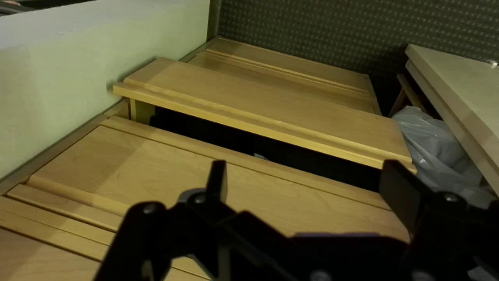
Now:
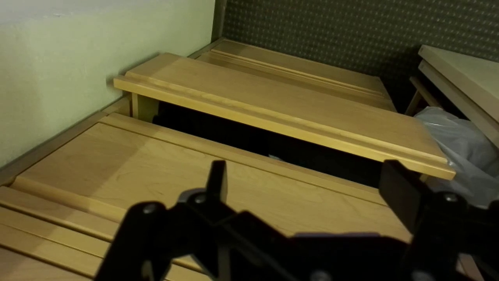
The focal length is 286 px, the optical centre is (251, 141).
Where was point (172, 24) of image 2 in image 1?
[168, 29]
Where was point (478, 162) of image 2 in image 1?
[446, 160]
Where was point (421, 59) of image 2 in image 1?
[407, 58]
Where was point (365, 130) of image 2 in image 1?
[340, 132]
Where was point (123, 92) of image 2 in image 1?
[122, 96]
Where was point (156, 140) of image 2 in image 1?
[152, 141]
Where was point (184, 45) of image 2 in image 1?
[179, 46]
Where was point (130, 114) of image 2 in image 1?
[128, 117]
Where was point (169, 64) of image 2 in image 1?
[164, 69]
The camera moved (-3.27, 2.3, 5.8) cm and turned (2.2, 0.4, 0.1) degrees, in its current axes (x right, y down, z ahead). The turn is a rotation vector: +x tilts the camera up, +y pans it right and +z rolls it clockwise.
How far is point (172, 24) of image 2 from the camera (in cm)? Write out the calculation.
In image 1: (168, 29)
Lens distortion: small
Corrected for the turn = (168, 29) rotated by (-2.2, -0.4, -0.1) degrees = (167, 41)
Parallax in y = 41 − 24 = 17 px
Pixels from centre = 41 − 141 = -100 px
Depth = (focal length × move down − pixels from centre × move ahead) ÷ parallax = (286 × 2.3 − (-100) × 5.8) ÷ 17 = (657.8 − (-580)) ÷ 17 = 1237.8 ÷ 17 = 72.8 cm
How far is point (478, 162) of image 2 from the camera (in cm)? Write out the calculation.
In image 1: (446, 160)
Lens distortion: small
Corrected for the turn = (446, 160) rotated by (-2.2, -0.4, -0.1) degrees = (444, 171)
Parallax in x = 444 − 478 = -34 px
Pixels from centre = 444 − 251 = 193 px
Depth = (focal length × move right − pixels from centre × move ahead) ÷ parallax = (286 × (-3.27) − 193 × 5.8) ÷ (-34) = (-935.22 − 1119.4) ÷ (-34) = -2054.62 ÷ (-34) = 60.4 cm
